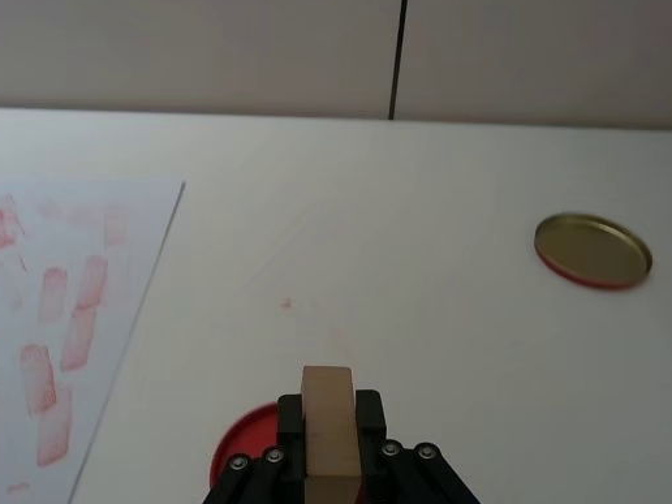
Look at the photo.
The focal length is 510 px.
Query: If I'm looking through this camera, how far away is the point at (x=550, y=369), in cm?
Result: 26 centimetres
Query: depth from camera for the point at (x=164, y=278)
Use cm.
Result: 30 centimetres
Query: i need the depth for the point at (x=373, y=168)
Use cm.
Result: 38 centimetres
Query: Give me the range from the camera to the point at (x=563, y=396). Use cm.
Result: 25 centimetres
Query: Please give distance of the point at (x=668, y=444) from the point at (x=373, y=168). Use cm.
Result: 24 centimetres
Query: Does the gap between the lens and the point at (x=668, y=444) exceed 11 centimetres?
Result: Yes
